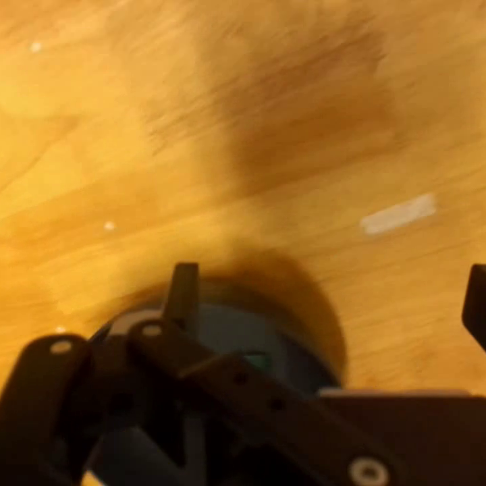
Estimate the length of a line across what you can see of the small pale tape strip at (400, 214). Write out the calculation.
Actual size ~ 4.4 cm
Edges: (361, 229), (436, 201)
Apparent size = sqrt((436 - 361)**2 + (229 - 201)**2) = 80 px
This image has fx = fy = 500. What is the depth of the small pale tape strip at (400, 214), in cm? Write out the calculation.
Depth = focal length * actual size / apparent size = 500 * 4.4 / 80 = 27.5 cm
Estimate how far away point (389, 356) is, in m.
0.33
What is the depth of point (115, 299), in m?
0.33
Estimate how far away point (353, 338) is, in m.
0.33
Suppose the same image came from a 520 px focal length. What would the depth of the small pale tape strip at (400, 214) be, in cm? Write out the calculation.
Depth = focal length * actual size / apparent size = 520 * 4.4 / 80 = 28.6 cm
